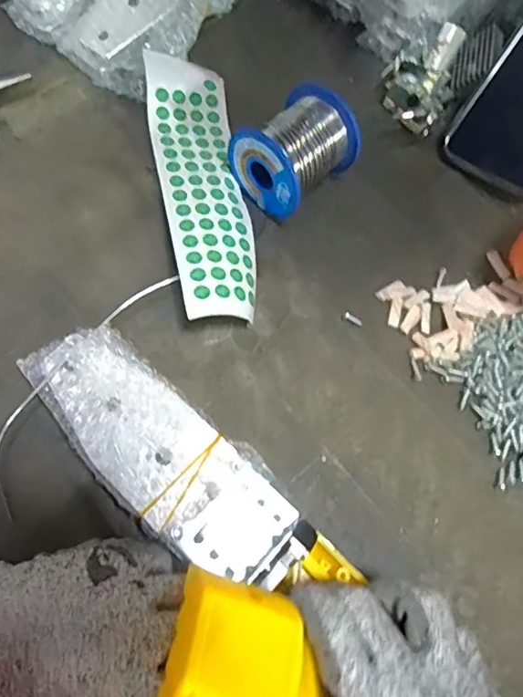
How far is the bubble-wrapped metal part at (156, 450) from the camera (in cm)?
27.5
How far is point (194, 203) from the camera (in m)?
0.343
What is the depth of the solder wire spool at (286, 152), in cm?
34.7
